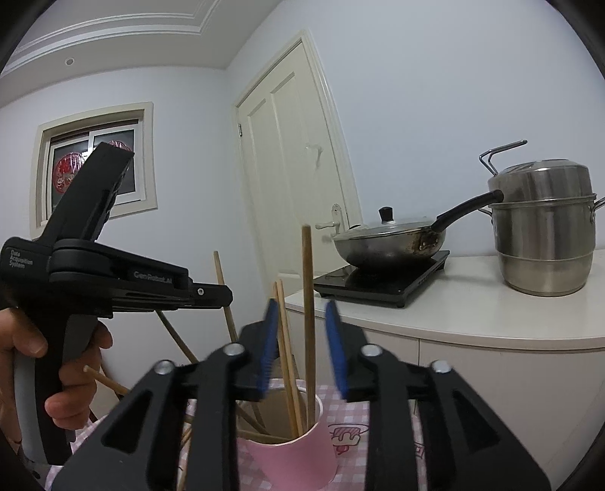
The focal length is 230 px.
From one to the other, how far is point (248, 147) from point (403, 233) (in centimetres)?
142.3

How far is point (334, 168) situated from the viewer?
1.01 m

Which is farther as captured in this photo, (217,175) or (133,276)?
(217,175)

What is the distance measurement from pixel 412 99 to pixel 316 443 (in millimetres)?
941

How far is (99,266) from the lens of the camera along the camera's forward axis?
0.248ft

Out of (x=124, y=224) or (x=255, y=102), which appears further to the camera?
(x=255, y=102)

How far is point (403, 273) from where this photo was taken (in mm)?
501

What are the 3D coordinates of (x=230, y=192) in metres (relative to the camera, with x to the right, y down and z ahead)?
(-0.516, -0.398, 1.637)

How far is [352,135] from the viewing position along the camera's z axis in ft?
2.92

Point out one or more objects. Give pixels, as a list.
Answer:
- pink cup (299, 450)

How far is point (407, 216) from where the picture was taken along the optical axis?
2.606 feet

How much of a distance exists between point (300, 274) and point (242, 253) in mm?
531

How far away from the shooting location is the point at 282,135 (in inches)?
48.99

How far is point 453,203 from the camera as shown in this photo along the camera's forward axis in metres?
0.65

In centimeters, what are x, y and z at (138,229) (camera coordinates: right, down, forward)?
(-104.7, -11.1, 124.7)

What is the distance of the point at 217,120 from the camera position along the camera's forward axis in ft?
5.18

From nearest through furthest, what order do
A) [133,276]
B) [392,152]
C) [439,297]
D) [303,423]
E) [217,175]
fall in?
[133,276] → [303,423] → [439,297] → [392,152] → [217,175]

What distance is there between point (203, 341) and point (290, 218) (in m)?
1.05
